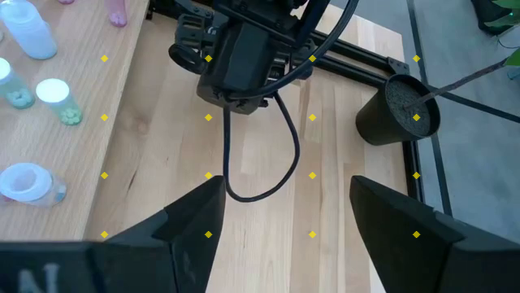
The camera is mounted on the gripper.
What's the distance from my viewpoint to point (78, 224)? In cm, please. 27.4
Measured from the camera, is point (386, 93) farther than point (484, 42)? no
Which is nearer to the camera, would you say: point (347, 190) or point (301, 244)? point (301, 244)
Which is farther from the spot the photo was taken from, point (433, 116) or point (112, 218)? point (433, 116)
